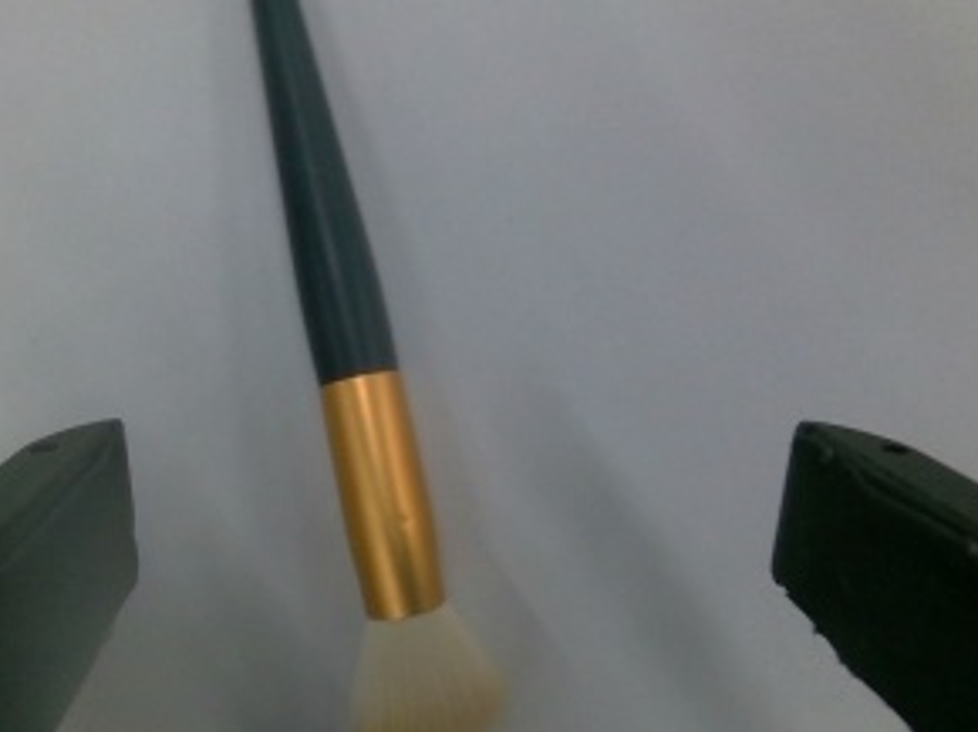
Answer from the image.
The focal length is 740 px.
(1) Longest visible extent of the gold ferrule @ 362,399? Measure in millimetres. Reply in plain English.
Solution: Roughly 45 millimetres.
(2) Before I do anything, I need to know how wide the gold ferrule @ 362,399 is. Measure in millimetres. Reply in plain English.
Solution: Approximately 16 millimetres.
